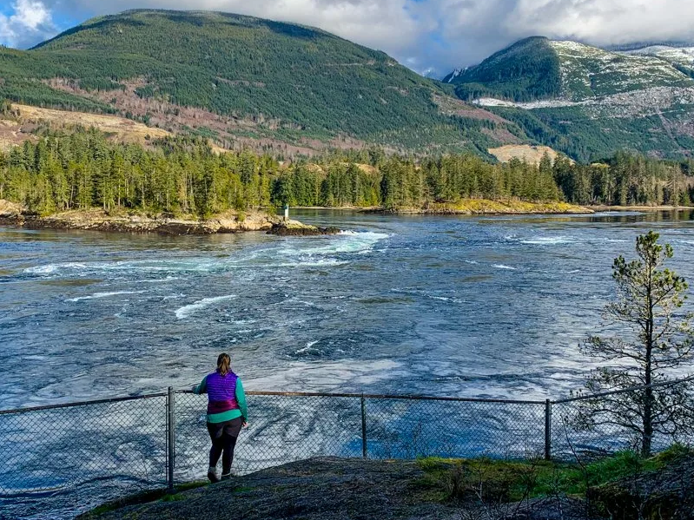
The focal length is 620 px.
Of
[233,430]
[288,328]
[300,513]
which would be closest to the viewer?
[300,513]

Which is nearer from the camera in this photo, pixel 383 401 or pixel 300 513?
pixel 300 513

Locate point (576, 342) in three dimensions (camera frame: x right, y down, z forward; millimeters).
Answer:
(9410, 3386, 26197)

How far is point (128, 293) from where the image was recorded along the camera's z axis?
36974mm

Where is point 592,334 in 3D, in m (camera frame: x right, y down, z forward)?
(10.34, 3.14, 26.86)

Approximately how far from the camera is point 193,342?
25.8 m

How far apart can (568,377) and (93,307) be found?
77.9 ft

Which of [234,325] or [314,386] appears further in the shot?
[234,325]

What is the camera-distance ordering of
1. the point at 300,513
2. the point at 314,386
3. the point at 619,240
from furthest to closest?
1. the point at 619,240
2. the point at 314,386
3. the point at 300,513

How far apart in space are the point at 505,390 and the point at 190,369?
10611 mm

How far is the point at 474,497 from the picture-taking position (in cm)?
843

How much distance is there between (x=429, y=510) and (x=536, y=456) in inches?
235

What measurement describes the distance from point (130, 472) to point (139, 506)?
4239 mm

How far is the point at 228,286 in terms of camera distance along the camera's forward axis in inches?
1614

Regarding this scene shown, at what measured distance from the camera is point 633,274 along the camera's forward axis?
1712cm

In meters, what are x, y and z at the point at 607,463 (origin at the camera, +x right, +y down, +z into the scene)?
(4.08, 3.18, 10.08)

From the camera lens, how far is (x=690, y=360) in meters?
23.2

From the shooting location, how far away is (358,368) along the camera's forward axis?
22.6 m

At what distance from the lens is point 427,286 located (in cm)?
4110

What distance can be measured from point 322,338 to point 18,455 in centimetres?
1393

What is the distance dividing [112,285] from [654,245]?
108 ft

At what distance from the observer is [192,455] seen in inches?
573

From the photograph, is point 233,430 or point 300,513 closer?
point 300,513
